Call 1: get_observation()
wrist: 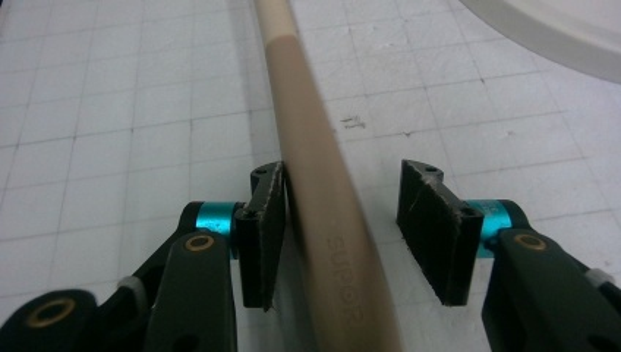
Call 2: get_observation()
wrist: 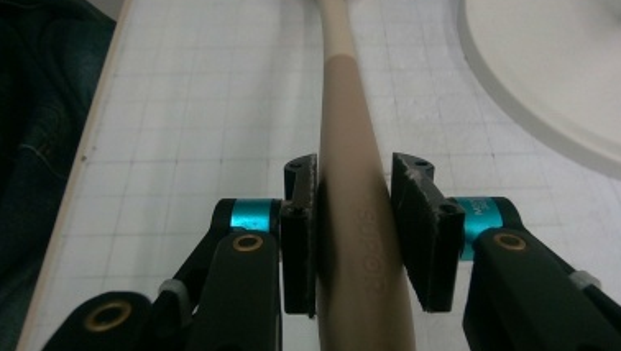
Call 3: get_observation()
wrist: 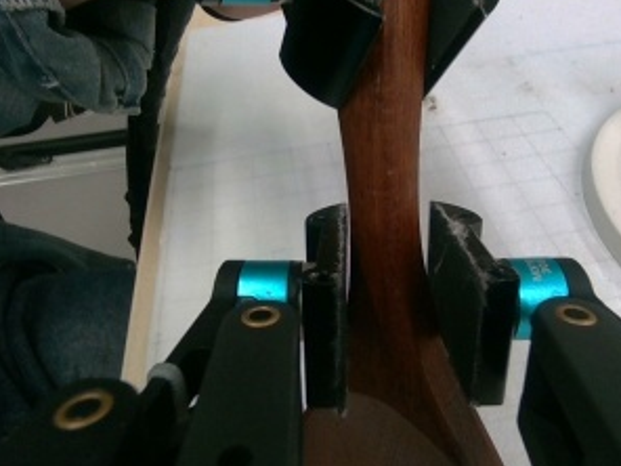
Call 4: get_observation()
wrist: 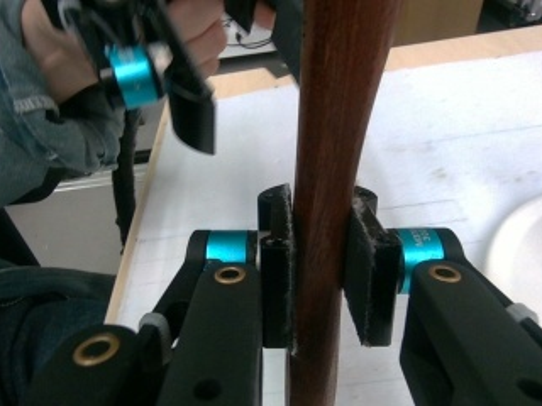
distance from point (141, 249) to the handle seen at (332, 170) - 230 millimeters
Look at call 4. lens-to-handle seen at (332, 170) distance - 80 millimeters
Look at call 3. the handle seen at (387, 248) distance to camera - 85 millimeters
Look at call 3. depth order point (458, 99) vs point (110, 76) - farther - point (458, 99)
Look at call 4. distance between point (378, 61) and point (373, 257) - 39 millimeters
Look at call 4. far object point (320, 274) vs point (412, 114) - point (412, 114)
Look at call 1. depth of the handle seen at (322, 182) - 90 millimeters
